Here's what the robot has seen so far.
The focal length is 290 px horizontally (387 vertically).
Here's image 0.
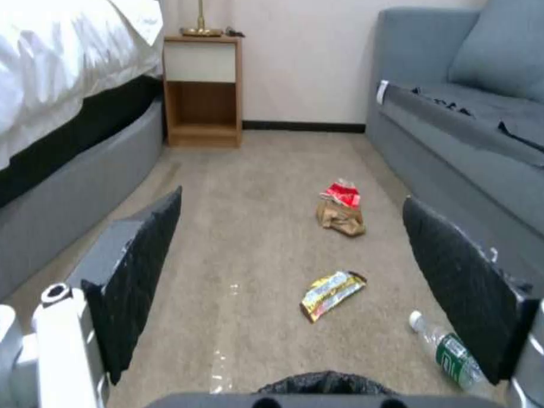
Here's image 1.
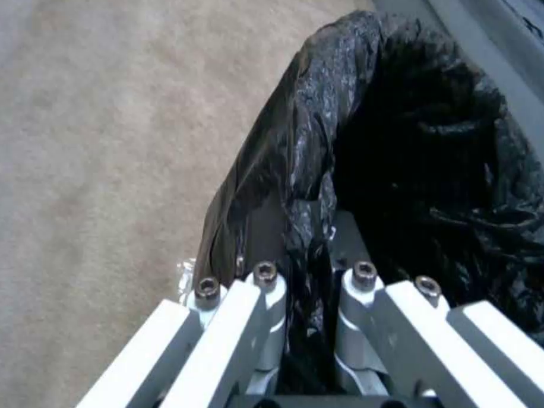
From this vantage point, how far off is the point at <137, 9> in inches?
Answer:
28.9
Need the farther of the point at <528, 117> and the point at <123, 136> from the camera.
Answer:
point at <528, 117>
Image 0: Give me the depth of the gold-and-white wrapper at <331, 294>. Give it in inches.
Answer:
30.1
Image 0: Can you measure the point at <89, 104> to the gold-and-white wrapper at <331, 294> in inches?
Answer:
35.3
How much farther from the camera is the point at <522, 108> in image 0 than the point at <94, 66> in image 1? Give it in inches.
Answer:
17.6
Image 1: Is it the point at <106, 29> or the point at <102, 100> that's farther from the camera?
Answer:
point at <106, 29>
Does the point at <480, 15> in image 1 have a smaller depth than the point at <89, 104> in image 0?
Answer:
yes
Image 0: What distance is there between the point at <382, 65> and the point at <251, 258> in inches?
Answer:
51.1
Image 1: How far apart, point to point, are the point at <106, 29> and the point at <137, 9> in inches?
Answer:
4.4
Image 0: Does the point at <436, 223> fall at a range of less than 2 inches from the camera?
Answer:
no
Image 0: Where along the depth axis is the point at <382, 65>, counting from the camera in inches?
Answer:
66.8
